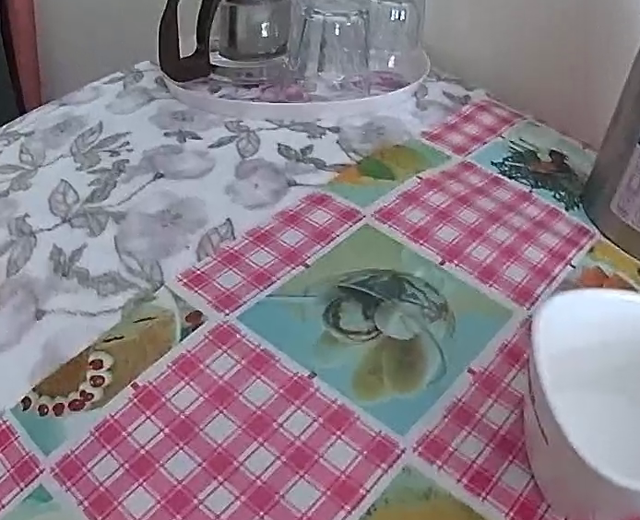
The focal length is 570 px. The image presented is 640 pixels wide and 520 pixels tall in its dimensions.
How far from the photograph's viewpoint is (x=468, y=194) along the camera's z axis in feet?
1.358

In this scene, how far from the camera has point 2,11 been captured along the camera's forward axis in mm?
1217

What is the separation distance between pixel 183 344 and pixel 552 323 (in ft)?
0.624

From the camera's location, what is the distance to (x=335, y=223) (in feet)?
1.251

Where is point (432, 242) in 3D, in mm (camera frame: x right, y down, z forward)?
(73, -12, 370)

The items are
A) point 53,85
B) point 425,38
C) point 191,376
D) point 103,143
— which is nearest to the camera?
point 191,376

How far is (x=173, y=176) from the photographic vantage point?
1.401 ft

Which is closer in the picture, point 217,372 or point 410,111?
point 217,372

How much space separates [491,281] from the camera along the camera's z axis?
34.4 cm

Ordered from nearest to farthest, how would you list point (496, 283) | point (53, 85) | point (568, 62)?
point (496, 283) → point (568, 62) → point (53, 85)

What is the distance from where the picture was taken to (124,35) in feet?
3.456

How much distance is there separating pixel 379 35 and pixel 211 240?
286 millimetres

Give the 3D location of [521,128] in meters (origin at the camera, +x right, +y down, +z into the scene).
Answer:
(0.185, -0.133, 0.511)

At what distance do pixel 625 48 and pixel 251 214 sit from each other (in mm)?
389

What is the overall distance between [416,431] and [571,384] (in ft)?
0.299

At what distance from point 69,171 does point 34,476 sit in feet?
0.917

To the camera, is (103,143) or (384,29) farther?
(384,29)

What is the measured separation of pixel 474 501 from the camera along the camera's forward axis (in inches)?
9.18

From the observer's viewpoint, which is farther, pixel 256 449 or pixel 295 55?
pixel 295 55

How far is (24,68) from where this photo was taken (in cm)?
136.8

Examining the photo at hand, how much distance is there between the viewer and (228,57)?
54.6 cm

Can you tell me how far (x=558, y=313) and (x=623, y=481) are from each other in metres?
0.090

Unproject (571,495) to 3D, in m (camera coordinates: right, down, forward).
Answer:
(0.106, 0.097, 0.207)
